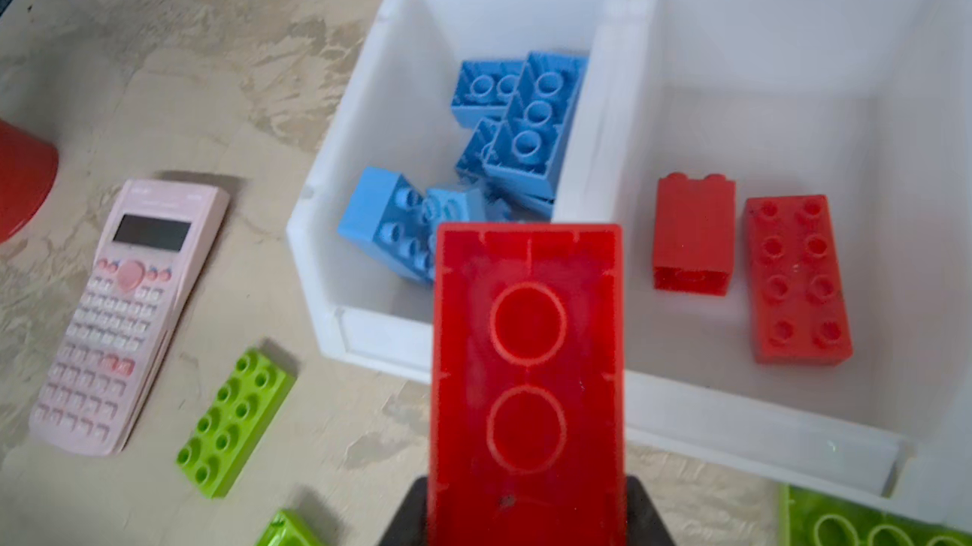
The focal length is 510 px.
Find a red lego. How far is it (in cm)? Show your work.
Position in the image: (525, 369)
Opposite edges: (431, 448), (623, 451)
Span in the image = √((623 - 431)² + (451 - 448)²) = 192 px
True span ≈ 3.1 cm
Depth = focal length · true span / span in the image = 510 · 3.1 / 192 = 8.2 cm
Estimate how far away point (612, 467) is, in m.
0.081
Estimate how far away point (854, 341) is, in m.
0.207
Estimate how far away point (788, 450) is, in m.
0.169
